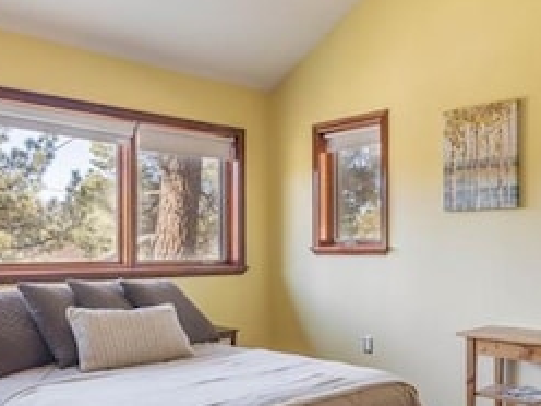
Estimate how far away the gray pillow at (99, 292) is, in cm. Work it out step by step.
Endpoints: (68, 281), (131, 306)
Physical span ≈ 38.7 cm
Span in pixels = √((131 − 68)² + (306 − 281)²) = 68 px
Focal length ≈ 610 px
Distance = focal length × physical span / span in pixels = 610 × 38.7 / 68 = 347.2 cm
